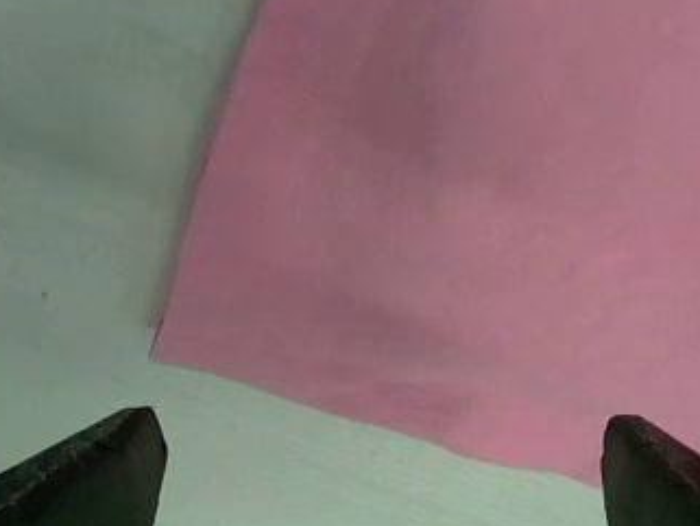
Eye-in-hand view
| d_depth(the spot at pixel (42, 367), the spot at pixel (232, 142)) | 0.03 m |
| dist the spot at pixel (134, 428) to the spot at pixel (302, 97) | 0.08 m |
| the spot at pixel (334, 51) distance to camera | 0.18 m |
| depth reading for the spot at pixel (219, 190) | 0.19 m |
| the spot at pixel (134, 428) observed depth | 0.14 m |
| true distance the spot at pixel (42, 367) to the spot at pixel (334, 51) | 0.11 m |
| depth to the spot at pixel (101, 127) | 0.19 m |
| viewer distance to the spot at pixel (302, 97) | 0.18 m |
